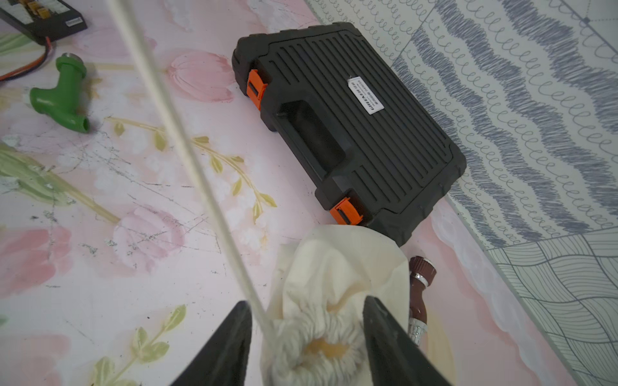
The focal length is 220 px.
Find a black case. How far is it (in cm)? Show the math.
Location: (385, 158)
Edge pixels: (269, 34), (425, 217)
Size in the image = √((425 - 269)² + (217 - 34)²) = 240 px
Physical size ≈ 35.3 cm
Depth = focal length × physical size / size in the image = 220 × 35.3 / 240 = 32.4 cm
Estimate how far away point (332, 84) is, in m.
0.35
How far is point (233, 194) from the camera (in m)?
0.30
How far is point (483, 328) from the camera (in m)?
0.36
